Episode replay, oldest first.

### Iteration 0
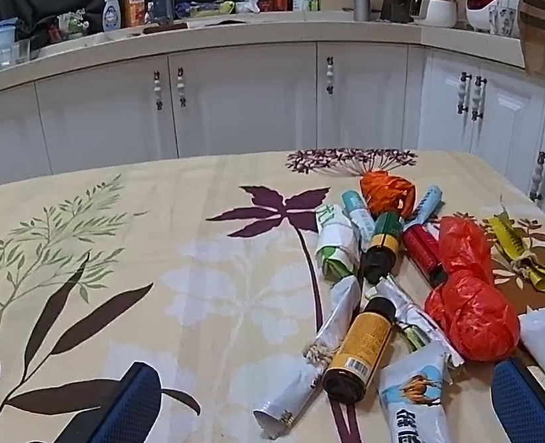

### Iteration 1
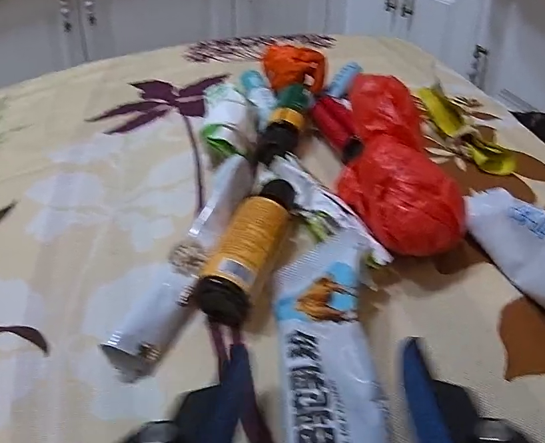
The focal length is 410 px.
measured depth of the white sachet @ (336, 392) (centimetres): 10.0
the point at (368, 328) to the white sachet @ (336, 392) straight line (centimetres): 5.1
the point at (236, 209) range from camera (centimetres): 18.6
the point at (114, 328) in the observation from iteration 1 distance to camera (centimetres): 15.1
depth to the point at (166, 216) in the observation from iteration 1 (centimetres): 20.4
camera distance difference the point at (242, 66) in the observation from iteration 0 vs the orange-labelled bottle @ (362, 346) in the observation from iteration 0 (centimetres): 93.9
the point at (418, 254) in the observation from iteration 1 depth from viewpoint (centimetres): 15.7
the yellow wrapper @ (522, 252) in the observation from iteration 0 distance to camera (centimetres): 28.0
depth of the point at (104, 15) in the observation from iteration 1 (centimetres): 95.6
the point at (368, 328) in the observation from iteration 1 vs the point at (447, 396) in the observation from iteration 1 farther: point at (368, 328) in the observation from iteration 1
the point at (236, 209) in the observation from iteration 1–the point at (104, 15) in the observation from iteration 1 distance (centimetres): 105.9
